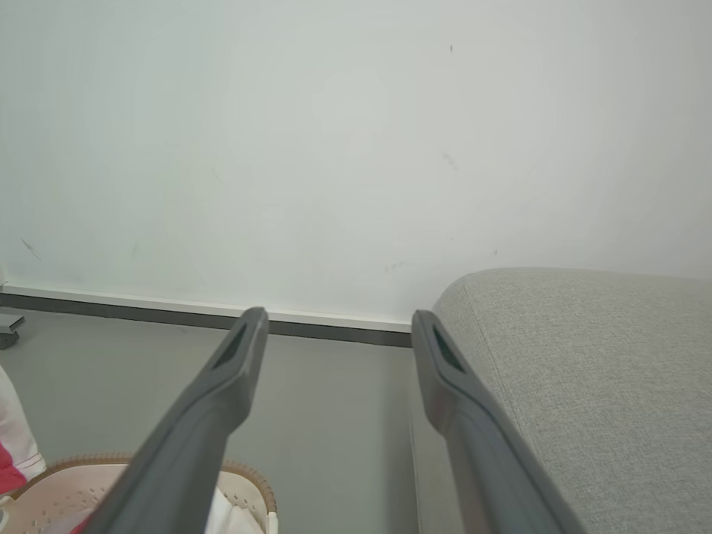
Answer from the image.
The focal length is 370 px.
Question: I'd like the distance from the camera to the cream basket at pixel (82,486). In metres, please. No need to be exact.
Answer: About 0.40 m

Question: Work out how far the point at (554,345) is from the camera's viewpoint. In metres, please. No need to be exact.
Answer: About 0.34 m

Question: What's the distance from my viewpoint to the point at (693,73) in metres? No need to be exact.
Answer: About 0.58 m

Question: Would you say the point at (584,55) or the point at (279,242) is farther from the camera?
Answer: The point at (279,242)

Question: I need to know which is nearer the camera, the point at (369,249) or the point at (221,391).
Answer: The point at (221,391)

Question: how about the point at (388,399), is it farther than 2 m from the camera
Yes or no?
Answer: No

